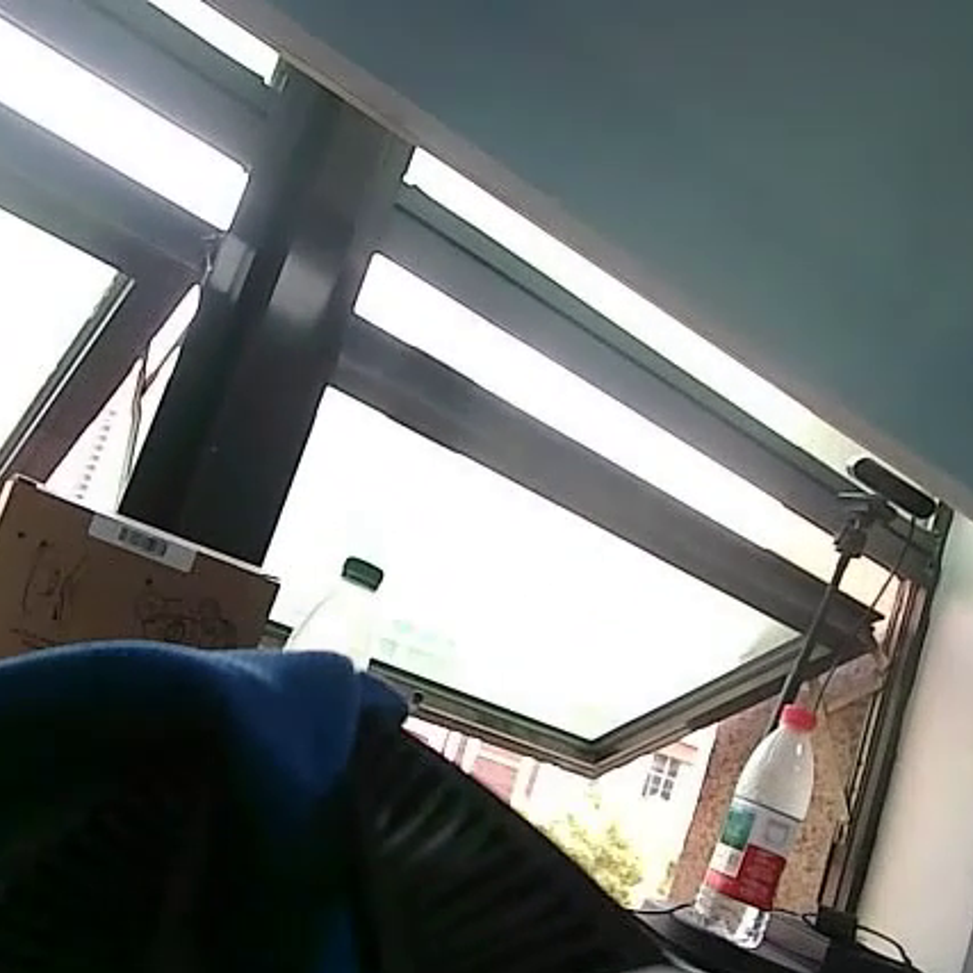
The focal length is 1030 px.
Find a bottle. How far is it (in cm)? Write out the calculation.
Position in the image: (773, 787)
Edge pixels: (723, 934), (803, 706)
Size in the image = sqrt((803 - 723)**2 + (934 - 706)**2) = 242 px
Real size ~ 23.9 cm
Depth = focal length * real size / size in the image = 1030 * 23.9 / 242 = 101.7 cm
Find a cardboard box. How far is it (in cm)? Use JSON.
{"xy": [64, 570], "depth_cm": 70.6}
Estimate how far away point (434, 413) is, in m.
1.09
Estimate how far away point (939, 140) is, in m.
0.86
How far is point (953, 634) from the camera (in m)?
1.22
